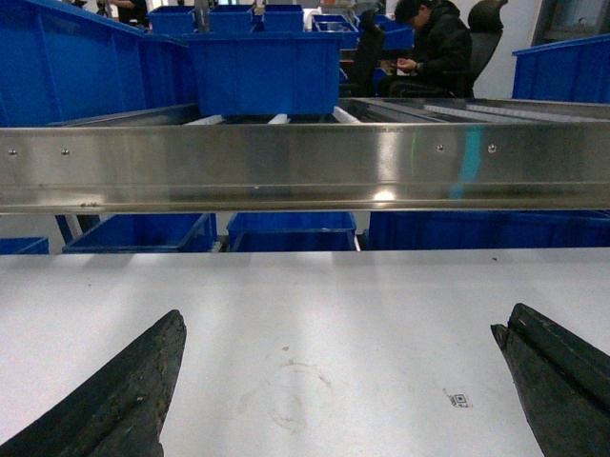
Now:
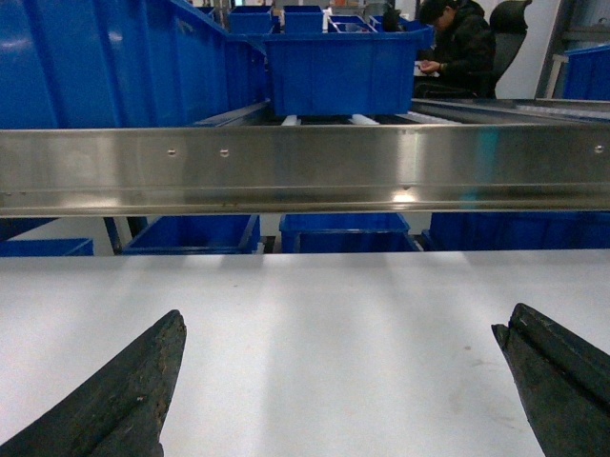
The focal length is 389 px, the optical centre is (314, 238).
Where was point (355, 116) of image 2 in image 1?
[278, 115]
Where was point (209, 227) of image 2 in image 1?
[165, 225]
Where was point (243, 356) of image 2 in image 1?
[65, 353]
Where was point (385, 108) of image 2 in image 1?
[311, 107]
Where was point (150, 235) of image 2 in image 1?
[97, 234]
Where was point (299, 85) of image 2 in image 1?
[223, 84]
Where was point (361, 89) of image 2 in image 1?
[286, 89]
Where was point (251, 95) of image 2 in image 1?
[181, 95]
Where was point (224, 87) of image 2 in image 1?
[140, 86]
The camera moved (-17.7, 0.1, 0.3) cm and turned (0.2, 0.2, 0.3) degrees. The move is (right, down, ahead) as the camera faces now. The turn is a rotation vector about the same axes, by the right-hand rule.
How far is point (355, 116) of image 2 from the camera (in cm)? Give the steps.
Match in image 1: (278, 115)
Lens distortion: small
Without the rotation = (278, 115) rotated by (-0.2, -0.2, -0.3) degrees = (276, 117)
Shift in x = 276 − 355 = -79 px
Pixels from centre = 276 − 314 = -38 px
Depth = (focal length × move right − pixels from centre × move ahead) ÷ shift = (389 × (-17.7) − (-38) × 0.3) ÷ (-79) = (-6885.3 − (-11.4)) ÷ (-79) = -6873.9 ÷ (-79) = 87.0 cm
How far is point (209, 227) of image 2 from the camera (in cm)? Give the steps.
Match in image 1: (165, 225)
Lens distortion: small
Without the rotation = (165, 225) rotated by (-0.2, -0.2, -0.3) degrees = (163, 227)
Shift in x = 163 − 209 = -46 px
Pixels from centre = 163 − 314 = -151 px
Depth = (focal length × move right − pixels from centre × move ahead) ÷ shift = (389 × (-17.7) − (-151) × 0.3) ÷ (-46) = (-6885.3 − (-45.3)) ÷ (-46) = -6840 ÷ (-46) = 148.7 cm
